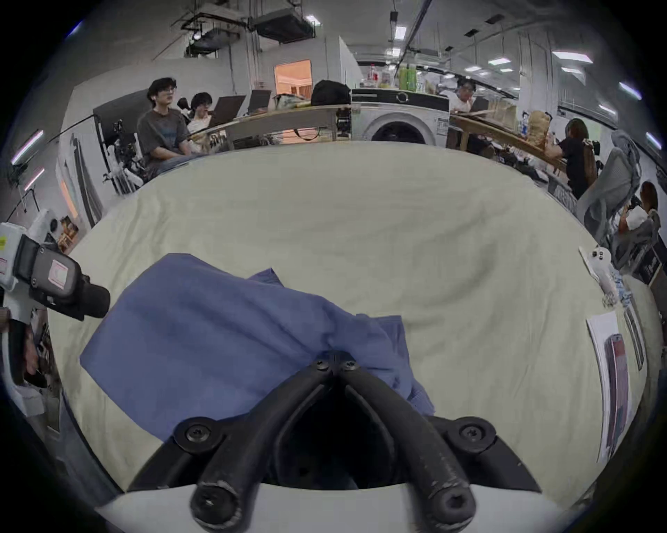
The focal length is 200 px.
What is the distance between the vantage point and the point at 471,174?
413 millimetres

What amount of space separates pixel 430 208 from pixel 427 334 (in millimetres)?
205

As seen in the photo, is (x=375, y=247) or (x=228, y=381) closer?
(x=228, y=381)

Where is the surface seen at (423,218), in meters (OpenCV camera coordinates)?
(0.122, -0.066, 0.245)

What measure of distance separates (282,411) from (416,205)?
0.292 meters

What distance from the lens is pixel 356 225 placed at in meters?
0.237

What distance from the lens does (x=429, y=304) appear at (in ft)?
0.504

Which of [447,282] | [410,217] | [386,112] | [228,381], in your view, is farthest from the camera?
[386,112]

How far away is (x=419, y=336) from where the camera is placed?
0.135 metres

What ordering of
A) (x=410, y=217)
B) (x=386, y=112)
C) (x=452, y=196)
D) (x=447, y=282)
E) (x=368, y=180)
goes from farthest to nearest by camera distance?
(x=386, y=112) > (x=368, y=180) > (x=452, y=196) > (x=410, y=217) > (x=447, y=282)

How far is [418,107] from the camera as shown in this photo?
804mm

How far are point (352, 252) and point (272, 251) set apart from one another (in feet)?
0.287

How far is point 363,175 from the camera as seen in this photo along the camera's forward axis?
1.197 feet

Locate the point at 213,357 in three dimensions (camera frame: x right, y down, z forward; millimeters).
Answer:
(-90, 68, 120)

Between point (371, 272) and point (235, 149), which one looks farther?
point (235, 149)

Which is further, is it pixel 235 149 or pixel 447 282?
pixel 235 149

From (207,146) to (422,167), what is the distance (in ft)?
6.267

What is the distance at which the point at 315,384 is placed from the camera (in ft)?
0.249

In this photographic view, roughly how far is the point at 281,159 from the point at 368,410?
2.018 ft

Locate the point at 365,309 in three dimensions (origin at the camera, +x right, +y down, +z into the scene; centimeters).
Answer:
(2.6, 3.4, 15.5)

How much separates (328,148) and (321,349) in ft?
2.231

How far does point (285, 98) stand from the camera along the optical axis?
94.5 centimetres

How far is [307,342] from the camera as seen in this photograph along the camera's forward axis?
0.122 m
